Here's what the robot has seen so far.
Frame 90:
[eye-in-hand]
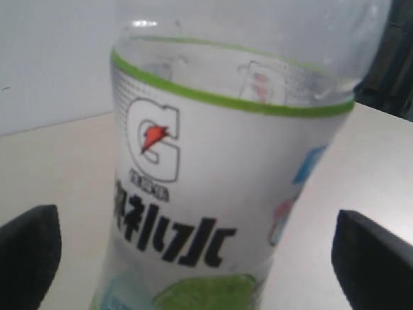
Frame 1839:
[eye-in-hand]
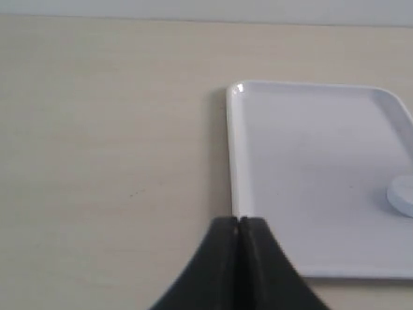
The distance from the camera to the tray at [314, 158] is four hundred twelve millimetres.
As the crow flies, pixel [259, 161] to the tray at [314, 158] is fifty-two millimetres.
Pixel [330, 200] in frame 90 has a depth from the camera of three hundred millimetres.
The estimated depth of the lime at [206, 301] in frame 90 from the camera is one hundred two millimetres.
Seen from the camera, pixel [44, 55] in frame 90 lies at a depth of two hundred eighty-three millimetres.
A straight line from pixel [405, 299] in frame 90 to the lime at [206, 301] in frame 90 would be fifty millimetres long.
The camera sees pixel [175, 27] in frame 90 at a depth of three hundred eighty-eight millimetres.
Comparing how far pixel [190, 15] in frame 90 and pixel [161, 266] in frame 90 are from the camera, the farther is pixel [190, 15] in frame 90.
